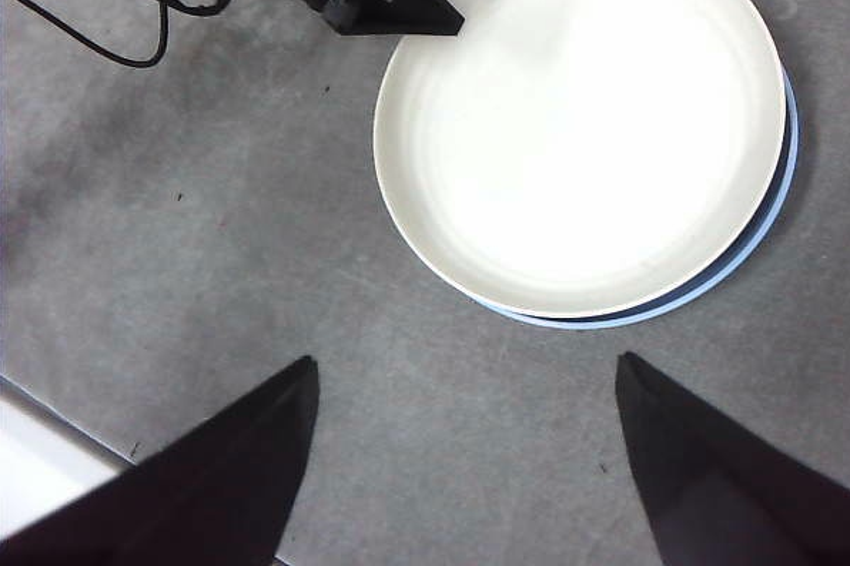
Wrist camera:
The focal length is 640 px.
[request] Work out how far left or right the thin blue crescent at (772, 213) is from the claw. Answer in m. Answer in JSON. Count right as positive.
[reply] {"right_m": 0.140}
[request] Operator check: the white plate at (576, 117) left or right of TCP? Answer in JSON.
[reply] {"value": "right"}
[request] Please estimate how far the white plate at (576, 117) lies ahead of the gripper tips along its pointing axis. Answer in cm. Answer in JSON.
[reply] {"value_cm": 24.3}
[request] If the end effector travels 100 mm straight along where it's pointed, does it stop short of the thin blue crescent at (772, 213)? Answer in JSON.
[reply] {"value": true}
